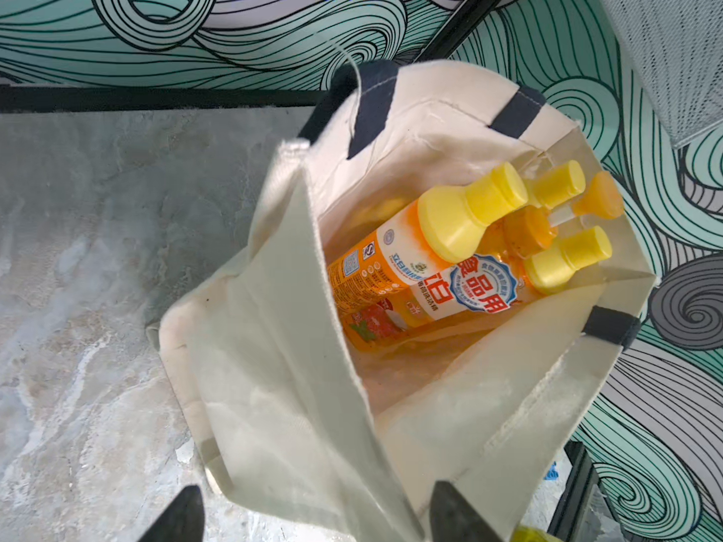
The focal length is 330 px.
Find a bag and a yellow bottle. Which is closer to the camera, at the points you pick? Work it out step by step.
Bag: pixel (304, 456), depth ≈ 16.3 cm
Yellow bottle: pixel (430, 237), depth ≈ 23.4 cm
Compare the depths: 16.3 < 23.4
Closer to the camera: bag
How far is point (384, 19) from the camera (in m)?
0.490
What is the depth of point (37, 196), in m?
0.279
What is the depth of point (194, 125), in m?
0.382
